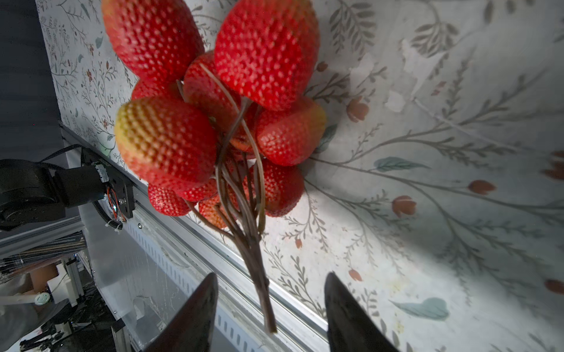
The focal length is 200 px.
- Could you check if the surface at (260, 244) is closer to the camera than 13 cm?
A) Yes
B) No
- B)
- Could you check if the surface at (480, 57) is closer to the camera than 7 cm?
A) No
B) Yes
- A)
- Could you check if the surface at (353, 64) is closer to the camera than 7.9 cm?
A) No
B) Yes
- A)
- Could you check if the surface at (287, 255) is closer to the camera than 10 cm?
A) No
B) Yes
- A)
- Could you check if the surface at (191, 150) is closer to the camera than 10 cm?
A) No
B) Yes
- B)
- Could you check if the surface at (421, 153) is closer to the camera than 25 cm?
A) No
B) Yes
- B)
